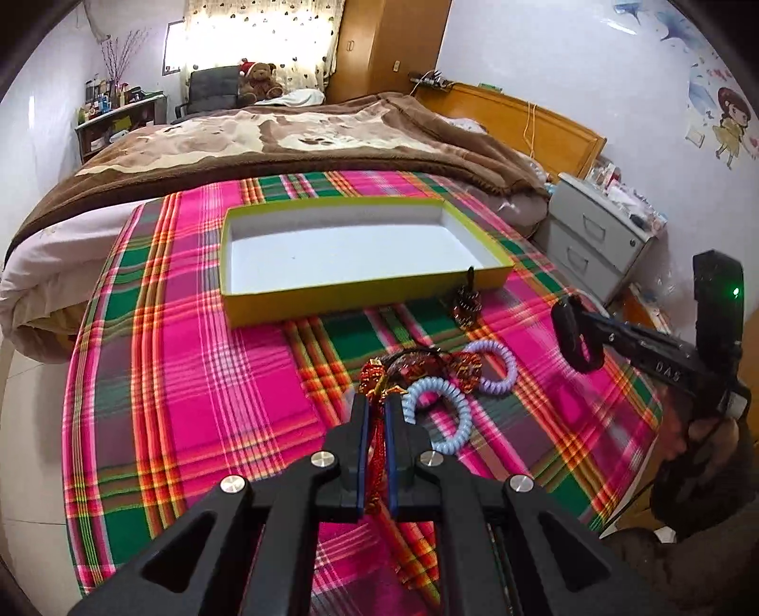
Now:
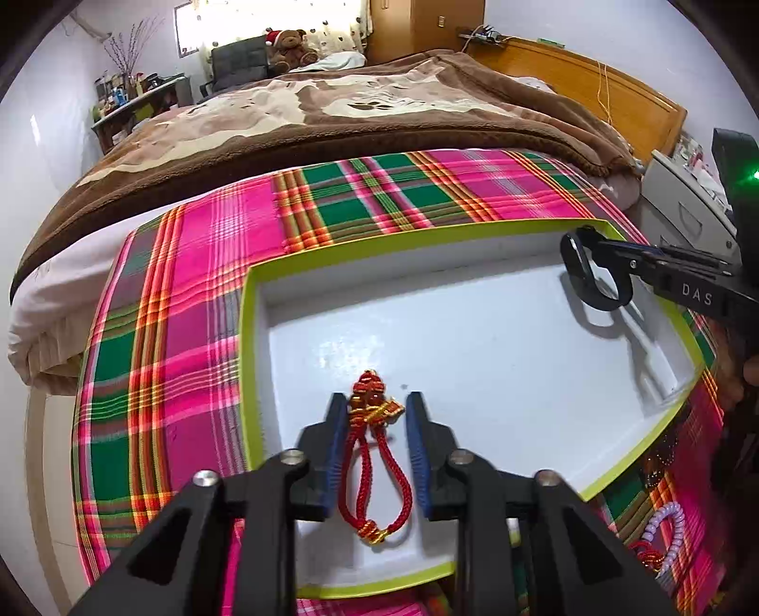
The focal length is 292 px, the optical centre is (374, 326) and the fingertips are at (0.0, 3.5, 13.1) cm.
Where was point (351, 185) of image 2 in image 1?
[286, 189]
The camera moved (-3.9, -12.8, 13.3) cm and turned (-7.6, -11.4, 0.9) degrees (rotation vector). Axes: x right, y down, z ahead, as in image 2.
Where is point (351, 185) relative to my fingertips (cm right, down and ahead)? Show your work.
Same point in image 1: (286, 189)
Lens distortion: too large to triangulate
Depth by eye: about 24.5 cm
Right of the camera: about -2.1 cm
Down from the camera: about -12.9 cm
From the fingertips = (right, down, depth) - fingertips = (-2.1, -12.9, 24.5) - (0.0, 3.5, 13.1) = (-2.1, -16.4, 11.4) cm
Would closing now pinch that exact spot? no
